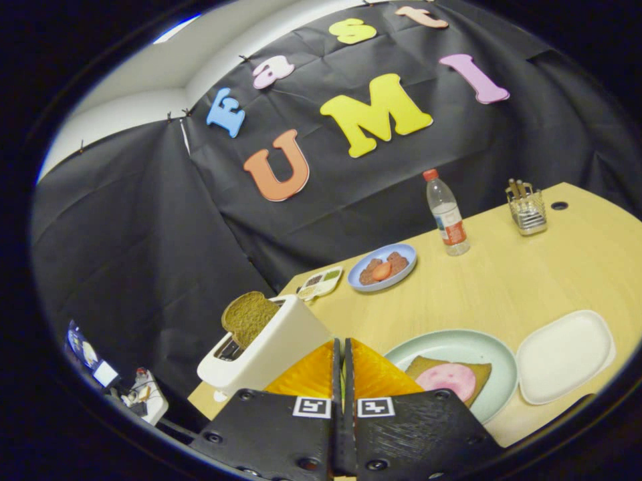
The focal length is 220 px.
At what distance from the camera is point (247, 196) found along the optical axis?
1.005 metres

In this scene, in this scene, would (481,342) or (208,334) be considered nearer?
(481,342)

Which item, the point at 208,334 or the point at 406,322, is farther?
the point at 208,334

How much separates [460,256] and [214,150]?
1242 millimetres

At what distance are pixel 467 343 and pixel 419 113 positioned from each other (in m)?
0.835

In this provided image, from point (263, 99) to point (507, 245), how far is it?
1171 mm

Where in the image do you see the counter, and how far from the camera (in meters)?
(520, 280), 0.249 meters

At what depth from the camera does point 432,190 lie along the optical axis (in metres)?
0.428

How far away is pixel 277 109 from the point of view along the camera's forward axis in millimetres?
807

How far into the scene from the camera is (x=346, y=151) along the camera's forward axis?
0.787 m

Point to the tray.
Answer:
(563,355)

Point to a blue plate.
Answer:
[402,256]

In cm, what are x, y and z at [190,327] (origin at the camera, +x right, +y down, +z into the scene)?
(-63.6, 45.6, 79.6)

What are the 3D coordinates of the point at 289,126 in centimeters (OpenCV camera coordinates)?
(-16.1, -57.8, 82.5)

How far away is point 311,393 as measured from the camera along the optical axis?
75 mm

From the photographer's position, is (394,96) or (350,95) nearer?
(394,96)

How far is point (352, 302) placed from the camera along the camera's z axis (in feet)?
1.696

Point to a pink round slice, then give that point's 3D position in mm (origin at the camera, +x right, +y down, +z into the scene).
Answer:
(448, 379), at (142, 190, 167)

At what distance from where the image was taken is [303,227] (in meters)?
0.968

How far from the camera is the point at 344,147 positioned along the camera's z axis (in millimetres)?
783

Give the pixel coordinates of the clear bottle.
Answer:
(446,214)

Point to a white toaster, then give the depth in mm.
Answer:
(269, 351), 223 mm

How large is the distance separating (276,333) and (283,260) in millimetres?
847
